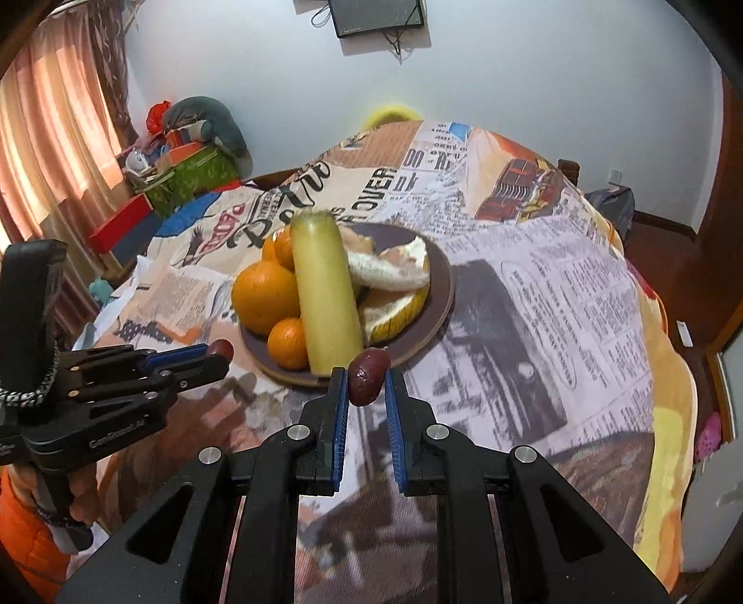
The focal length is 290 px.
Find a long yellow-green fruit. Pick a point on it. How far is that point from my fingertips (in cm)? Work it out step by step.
Where the fingertips would meet: pixel (365, 387), depth ≈ 12.9 cm
Long yellow-green fruit: pixel (331, 324), depth ≈ 17.2 cm
Forward = object depth − fingertip depth = 17.2 − 12.9 = 4.3 cm
Right of the fingertips ≈ -2.0 cm
Down from the fingertips ≈ -2.7 cm
Total distance = √(forward² + right² + down²) = √(4.3² + (-2.0)² + (-2.7)²) = 5.5 cm
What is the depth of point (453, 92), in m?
1.007
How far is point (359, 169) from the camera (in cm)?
48.6
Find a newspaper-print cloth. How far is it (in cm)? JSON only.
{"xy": [553, 353], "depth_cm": 18.2}
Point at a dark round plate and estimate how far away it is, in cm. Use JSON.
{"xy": [388, 235], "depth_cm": 29.0}
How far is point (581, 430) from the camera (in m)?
0.144
